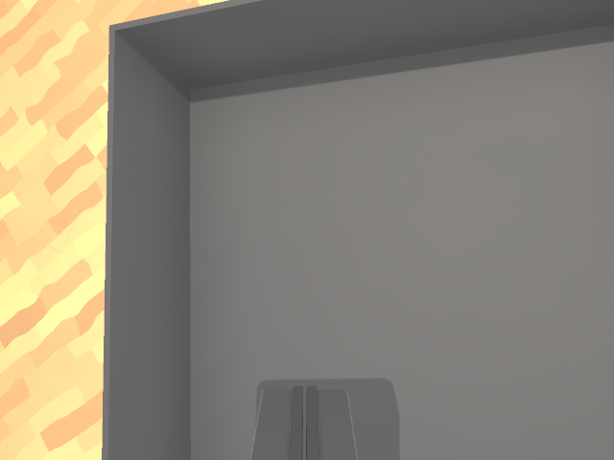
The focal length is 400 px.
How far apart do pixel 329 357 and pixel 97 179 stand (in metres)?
0.180

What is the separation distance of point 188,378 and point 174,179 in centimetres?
10.9

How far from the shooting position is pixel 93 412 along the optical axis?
0.791 ft

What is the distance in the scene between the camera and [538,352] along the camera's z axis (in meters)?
0.182

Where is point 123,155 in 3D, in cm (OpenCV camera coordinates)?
(-8.2, -3.3, 18.0)

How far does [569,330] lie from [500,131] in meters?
0.096

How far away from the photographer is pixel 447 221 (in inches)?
7.73

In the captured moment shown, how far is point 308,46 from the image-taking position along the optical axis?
0.644ft

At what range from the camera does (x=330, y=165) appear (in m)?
0.214

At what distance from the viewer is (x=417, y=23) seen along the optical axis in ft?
0.591

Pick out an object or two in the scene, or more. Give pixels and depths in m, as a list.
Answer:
- bin (363, 226): 0.207 m

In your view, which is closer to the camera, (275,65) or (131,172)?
(131,172)

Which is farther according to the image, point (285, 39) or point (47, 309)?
point (47, 309)

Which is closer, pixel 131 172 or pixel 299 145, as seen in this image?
pixel 131 172

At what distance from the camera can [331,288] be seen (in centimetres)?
20.8

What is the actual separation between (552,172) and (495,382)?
10.1 cm

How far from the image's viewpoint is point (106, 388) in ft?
0.541

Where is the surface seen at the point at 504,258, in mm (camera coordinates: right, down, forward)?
(92, 13, 189)
